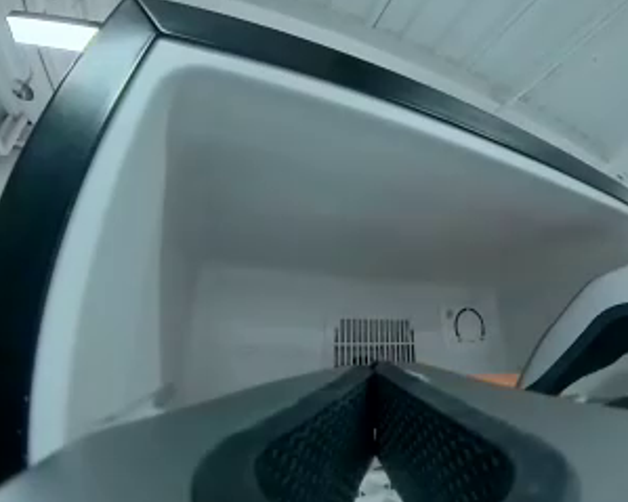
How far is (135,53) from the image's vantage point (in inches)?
3.37

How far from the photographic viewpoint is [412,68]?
155.9 centimetres

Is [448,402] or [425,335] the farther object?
[425,335]

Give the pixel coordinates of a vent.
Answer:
(372, 341)

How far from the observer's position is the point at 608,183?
6.50 inches

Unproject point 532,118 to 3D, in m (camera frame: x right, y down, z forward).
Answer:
(1.567, -0.943, 1.828)

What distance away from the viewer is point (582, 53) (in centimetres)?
137.3

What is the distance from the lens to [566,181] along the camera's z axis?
0.143m

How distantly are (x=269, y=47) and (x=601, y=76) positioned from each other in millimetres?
2740

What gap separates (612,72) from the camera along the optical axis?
1433 mm

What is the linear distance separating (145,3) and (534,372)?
0.240 m

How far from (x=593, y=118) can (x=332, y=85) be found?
10.196ft

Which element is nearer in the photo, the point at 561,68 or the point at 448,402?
the point at 448,402

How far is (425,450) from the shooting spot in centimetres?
8.2

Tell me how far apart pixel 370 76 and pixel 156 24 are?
81mm

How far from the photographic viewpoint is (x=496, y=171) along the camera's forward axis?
13.4 centimetres

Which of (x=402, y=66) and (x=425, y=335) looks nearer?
(x=425, y=335)

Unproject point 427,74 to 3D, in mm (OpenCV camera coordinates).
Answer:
(641, -1028, 1588)
